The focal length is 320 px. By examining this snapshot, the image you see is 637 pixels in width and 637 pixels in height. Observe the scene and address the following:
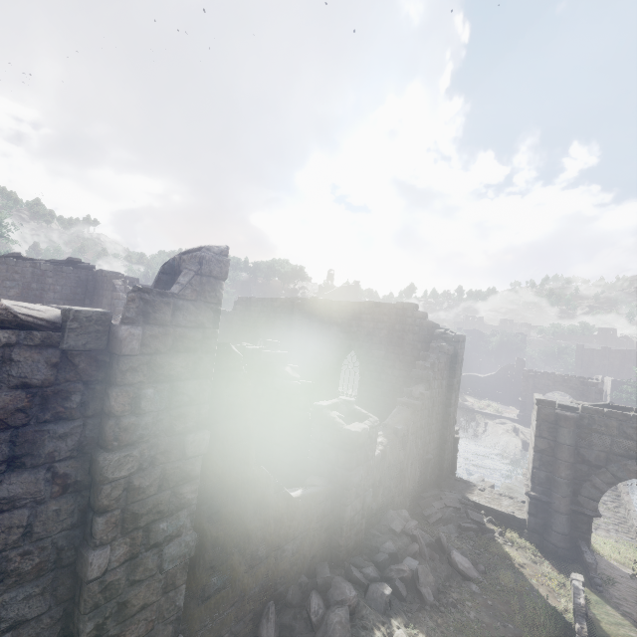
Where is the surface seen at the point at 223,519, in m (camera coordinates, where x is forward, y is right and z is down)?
(5.27, -1.57, 3.32)

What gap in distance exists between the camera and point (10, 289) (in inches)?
685

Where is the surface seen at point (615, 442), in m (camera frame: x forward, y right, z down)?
(11.56, 10.79, 4.50)

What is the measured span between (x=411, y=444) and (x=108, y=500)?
1111 centimetres

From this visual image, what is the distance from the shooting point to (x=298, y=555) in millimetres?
6898

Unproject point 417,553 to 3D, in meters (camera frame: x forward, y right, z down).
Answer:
(8.98, 2.79, 6.63)

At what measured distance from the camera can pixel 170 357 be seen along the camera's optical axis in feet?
13.5

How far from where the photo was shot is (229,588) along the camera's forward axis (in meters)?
5.46

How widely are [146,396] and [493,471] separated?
32064 mm

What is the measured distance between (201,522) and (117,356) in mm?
3036

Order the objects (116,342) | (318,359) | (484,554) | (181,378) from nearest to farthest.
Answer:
(116,342) → (181,378) → (484,554) → (318,359)

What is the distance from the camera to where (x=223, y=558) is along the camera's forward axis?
5324 millimetres

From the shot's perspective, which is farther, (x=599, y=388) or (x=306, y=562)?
(x=599, y=388)

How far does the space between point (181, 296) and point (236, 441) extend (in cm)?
270

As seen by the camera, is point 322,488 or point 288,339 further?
point 288,339

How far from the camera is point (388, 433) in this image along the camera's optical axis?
1141 centimetres

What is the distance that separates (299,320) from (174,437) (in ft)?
57.2

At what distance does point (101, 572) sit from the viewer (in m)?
3.57

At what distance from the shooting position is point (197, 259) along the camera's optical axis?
174 inches

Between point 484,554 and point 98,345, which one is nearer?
point 98,345

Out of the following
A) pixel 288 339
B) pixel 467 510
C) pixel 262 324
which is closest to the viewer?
pixel 467 510

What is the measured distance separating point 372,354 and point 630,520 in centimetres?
1694

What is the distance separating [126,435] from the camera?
3727 mm
